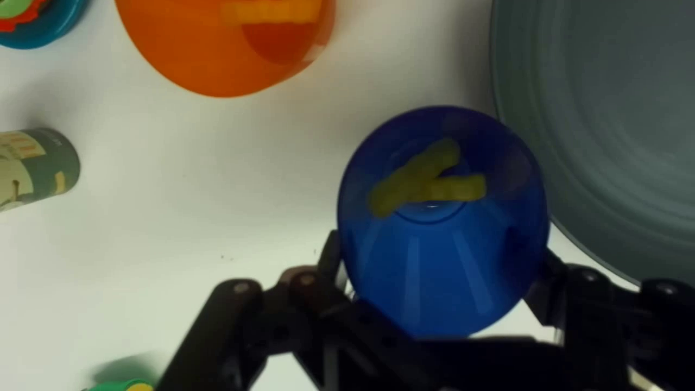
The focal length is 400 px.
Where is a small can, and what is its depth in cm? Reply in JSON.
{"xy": [39, 162], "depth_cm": 22.5}
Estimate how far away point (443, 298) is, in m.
0.153
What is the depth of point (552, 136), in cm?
19.1
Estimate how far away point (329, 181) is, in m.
0.231
